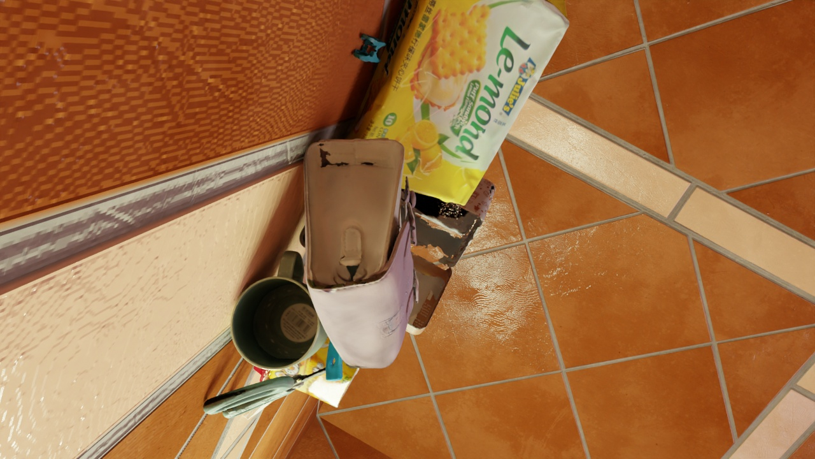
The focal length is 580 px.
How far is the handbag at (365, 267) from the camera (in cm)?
53.9
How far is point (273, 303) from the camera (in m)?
0.539
